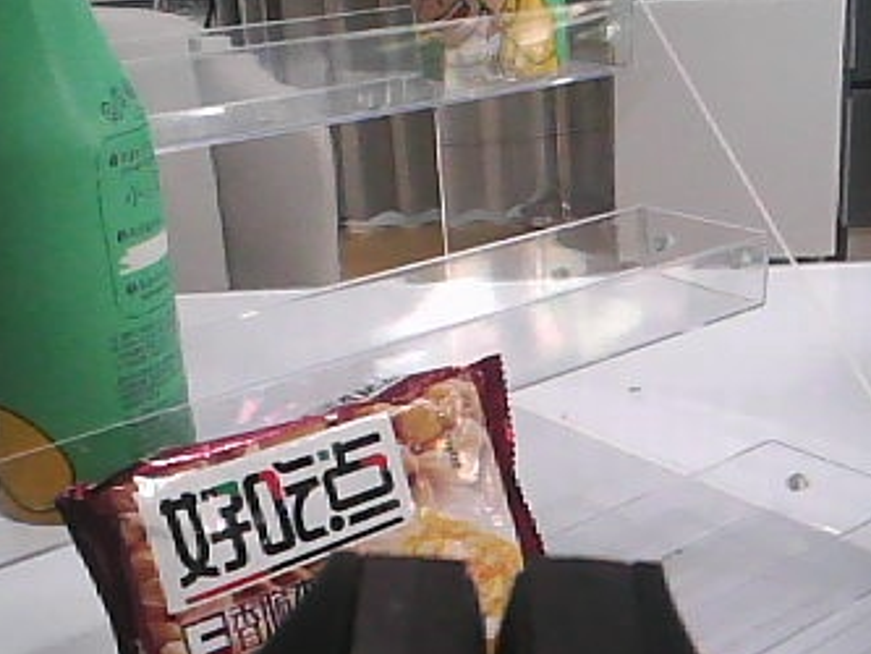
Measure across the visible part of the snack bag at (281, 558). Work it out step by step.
Real size ≈ 13.2 cm
Edges: (111, 614), (516, 482)
Apparent size = √((516 − 111)² + (614 − 482)²) = 426 px
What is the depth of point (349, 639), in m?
0.100
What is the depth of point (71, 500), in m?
0.343
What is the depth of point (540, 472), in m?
0.631
